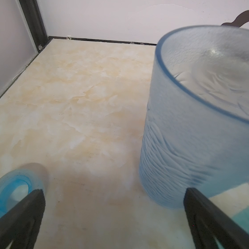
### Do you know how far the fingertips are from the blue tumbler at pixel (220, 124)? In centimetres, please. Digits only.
7.4

